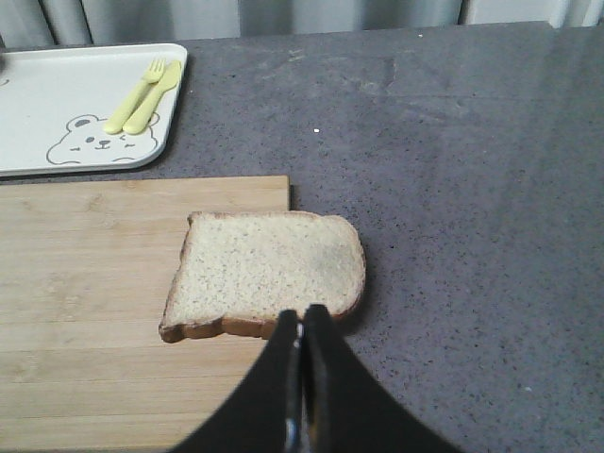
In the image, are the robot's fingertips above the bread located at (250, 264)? no
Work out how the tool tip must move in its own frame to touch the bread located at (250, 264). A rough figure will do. left 4 cm; down 8 cm; forward 21 cm
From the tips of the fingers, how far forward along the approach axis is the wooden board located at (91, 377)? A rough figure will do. around 14 cm
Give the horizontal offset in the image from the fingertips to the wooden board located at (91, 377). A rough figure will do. left 14 cm
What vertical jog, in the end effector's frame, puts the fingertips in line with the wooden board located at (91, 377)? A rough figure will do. down 13 cm
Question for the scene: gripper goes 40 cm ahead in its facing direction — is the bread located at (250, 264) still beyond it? no
